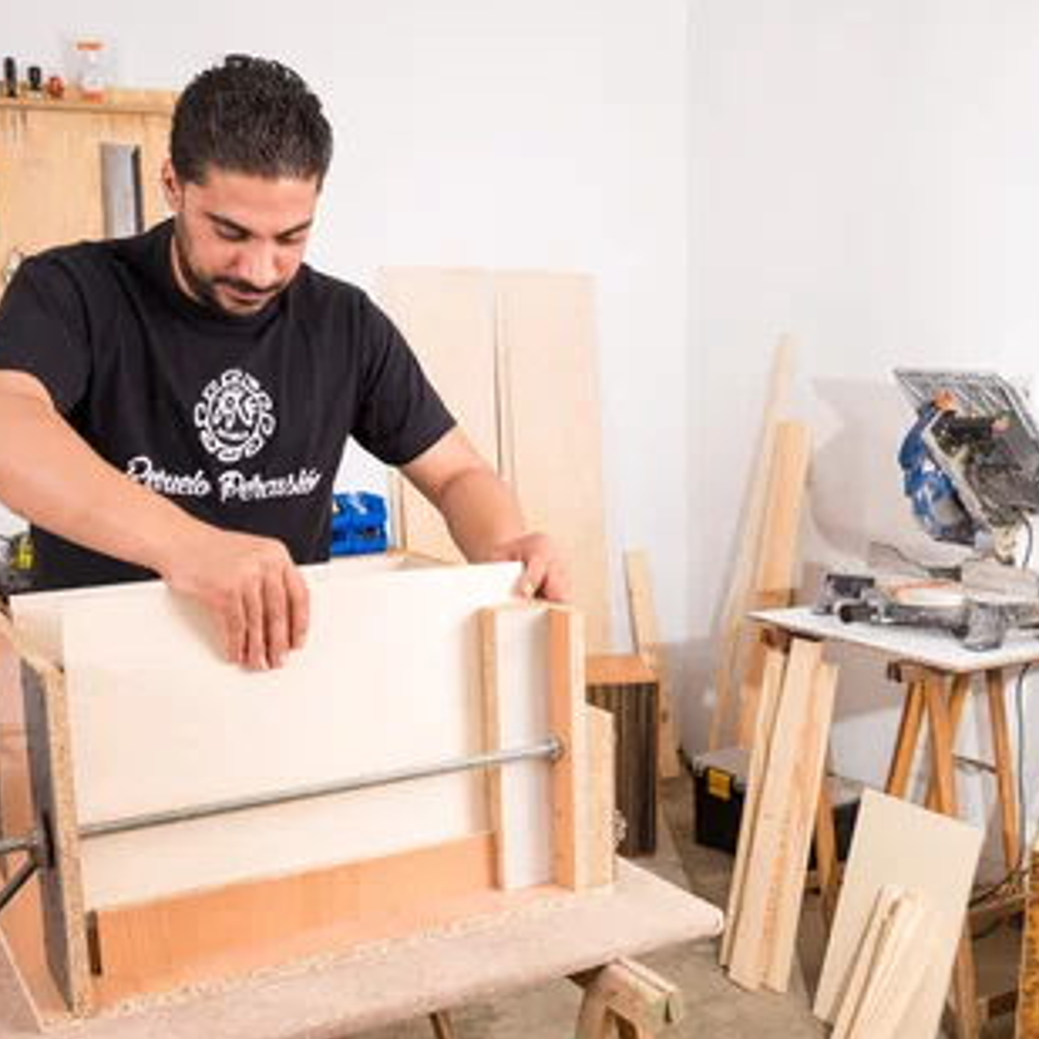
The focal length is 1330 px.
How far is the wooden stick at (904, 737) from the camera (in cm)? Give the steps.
Endpoints: (918, 680), (895, 796)
True size ≈ 26.2 cm
Size in the image = √((918 - 895)² + (796 - 680)²) = 118 px
Depth = focal length · true size / size in the image = 1330 · 26.2 / 118 = 295.3 cm
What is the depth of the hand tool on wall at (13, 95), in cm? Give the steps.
Endpoints: (10, 55), (15, 141)
True size ≈ 21.6 cm
Size in the image = √((15 - 10)² + (141 - 55)²) = 86 px
Depth = focal length · true size / size in the image = 1330 · 21.6 / 86 = 334.0 cm
